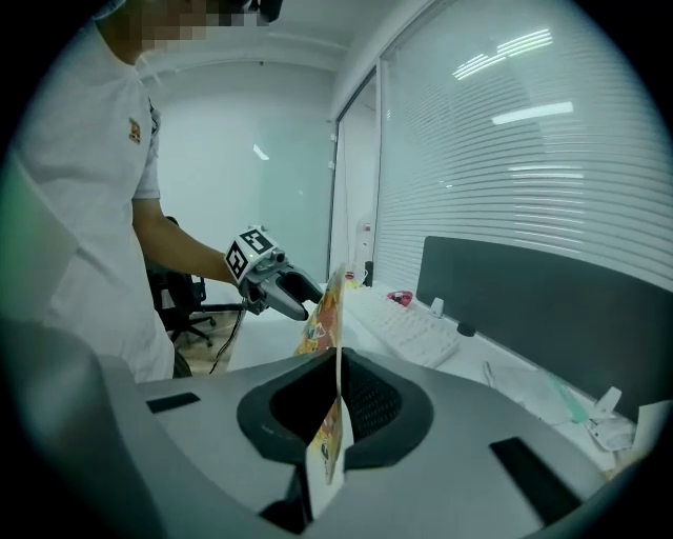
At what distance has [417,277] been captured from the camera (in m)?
0.602

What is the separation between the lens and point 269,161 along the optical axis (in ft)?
4.661

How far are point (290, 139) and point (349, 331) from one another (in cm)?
195.9

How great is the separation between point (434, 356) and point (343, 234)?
5.935 ft

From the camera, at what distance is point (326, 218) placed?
1.695m

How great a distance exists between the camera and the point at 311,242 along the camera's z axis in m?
1.717

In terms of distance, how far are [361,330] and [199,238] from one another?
1.936 meters

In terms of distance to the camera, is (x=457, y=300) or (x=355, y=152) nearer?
(x=457, y=300)

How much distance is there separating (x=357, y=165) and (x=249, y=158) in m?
1.185

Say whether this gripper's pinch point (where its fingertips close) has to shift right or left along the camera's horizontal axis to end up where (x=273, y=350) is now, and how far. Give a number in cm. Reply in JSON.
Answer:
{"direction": "left", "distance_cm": 12.3}

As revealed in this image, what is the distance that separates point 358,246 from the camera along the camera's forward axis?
210.7 cm

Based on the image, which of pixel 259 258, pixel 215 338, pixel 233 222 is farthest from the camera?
pixel 233 222

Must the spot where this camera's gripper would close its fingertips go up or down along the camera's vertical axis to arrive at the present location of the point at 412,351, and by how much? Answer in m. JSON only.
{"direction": "down", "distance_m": 0.109}

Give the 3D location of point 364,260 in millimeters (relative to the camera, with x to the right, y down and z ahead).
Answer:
(352, -117, 2130)

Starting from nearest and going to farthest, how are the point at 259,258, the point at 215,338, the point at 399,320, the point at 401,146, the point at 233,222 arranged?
the point at 259,258
the point at 399,320
the point at 401,146
the point at 215,338
the point at 233,222

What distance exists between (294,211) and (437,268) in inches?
59.72

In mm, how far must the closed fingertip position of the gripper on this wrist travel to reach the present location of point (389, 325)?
299

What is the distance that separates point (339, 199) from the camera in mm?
1746

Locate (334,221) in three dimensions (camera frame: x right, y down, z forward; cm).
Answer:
(-3.9, -53.6, 174.5)

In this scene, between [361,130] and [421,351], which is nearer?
[421,351]

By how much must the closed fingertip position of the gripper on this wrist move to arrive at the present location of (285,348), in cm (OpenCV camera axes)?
(-10.1, 11.1, 19.0)

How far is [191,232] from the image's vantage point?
1.352m

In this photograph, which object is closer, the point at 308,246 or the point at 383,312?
the point at 383,312

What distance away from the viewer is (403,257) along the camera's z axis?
2.241 feet

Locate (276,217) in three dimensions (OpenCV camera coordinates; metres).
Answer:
(-0.662, -0.549, 1.577)

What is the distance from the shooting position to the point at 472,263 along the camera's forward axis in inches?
14.07

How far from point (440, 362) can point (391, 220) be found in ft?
2.130
